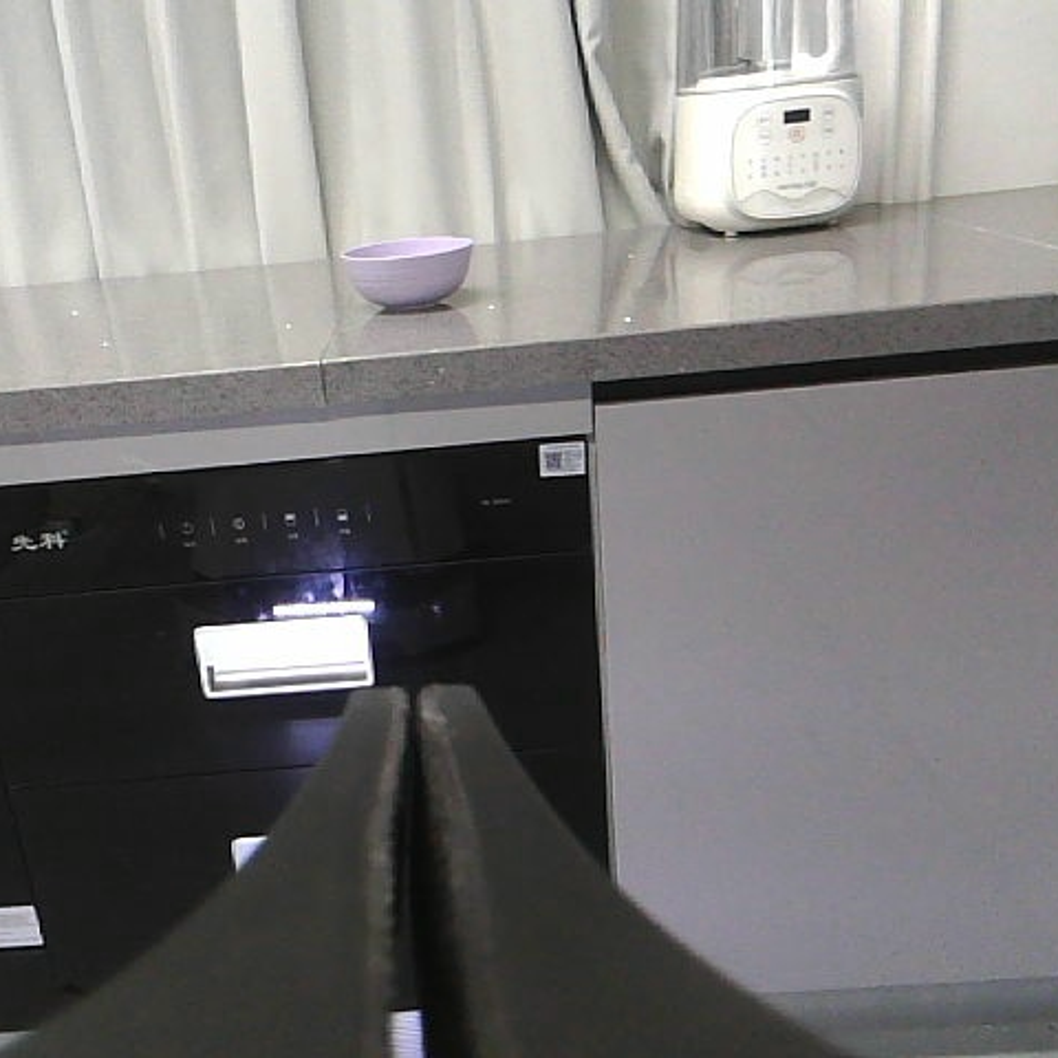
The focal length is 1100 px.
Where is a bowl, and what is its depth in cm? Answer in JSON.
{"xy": [404, 274], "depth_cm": 104.3}
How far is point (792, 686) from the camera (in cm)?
101.9
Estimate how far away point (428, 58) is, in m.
1.432
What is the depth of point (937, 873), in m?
1.092
